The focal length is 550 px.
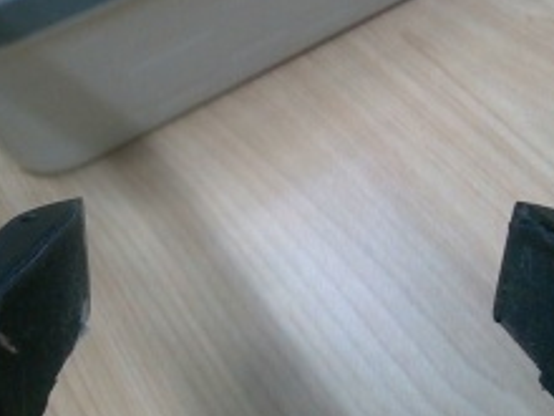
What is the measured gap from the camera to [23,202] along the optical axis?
224 millimetres

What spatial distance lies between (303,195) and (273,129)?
38 mm

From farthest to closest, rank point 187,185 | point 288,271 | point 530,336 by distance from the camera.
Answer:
point 187,185, point 288,271, point 530,336

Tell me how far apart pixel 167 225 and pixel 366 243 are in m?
0.08

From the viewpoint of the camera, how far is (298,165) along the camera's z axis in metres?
0.23

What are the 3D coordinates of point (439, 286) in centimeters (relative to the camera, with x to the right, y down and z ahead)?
(5.7, 2.7, 19.6)

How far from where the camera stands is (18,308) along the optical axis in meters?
0.07

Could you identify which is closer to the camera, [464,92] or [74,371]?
[74,371]

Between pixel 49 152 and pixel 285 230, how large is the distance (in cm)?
10.1

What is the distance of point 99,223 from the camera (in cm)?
21.7

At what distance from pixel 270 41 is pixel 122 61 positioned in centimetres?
7.3

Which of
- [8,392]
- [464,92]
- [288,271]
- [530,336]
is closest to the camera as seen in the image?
[8,392]

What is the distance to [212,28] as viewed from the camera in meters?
0.22

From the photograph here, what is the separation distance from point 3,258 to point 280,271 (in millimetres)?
137

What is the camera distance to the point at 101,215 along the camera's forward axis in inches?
8.64

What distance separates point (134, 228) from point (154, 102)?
5.5cm

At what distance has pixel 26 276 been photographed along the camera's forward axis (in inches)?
2.79

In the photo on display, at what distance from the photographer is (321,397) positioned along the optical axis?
0.575 ft

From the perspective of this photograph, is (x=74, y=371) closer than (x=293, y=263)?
Yes

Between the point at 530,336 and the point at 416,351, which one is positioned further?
the point at 416,351

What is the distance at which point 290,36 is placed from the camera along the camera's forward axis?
25.3 cm

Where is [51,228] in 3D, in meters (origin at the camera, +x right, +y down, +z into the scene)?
(-0.034, 0.003, 0.081)

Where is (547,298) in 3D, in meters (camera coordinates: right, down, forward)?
(0.041, 0.014, 0.086)
